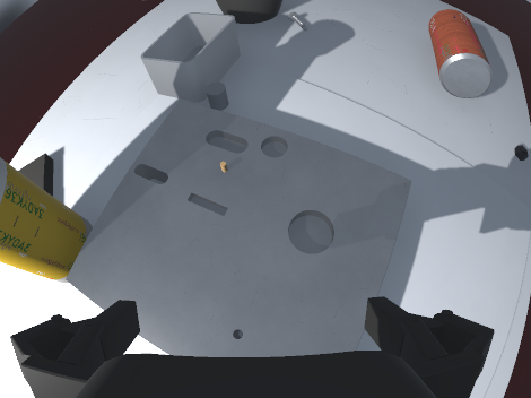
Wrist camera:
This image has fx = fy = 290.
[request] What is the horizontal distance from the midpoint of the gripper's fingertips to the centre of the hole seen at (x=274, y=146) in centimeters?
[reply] 13.0
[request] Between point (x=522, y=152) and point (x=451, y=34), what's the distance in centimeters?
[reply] 15.9
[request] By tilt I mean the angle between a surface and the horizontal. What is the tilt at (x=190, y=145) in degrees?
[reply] 0
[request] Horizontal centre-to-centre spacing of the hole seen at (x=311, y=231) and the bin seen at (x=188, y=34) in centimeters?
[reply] 23.1
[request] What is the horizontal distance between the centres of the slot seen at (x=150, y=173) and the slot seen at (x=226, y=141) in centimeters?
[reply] 6.6
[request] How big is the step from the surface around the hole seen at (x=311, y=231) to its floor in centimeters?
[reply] 1.0
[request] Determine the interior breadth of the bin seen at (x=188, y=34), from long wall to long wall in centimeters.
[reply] 6.1
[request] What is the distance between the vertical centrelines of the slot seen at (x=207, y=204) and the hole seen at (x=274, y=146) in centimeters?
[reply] 6.8
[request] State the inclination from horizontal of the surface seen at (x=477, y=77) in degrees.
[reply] 90
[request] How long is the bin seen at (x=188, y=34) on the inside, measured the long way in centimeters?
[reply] 8.8
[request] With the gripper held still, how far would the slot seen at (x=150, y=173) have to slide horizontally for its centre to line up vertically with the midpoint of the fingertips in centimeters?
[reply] 14.2
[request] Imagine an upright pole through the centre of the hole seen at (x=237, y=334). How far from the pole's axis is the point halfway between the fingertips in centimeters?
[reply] 1.7
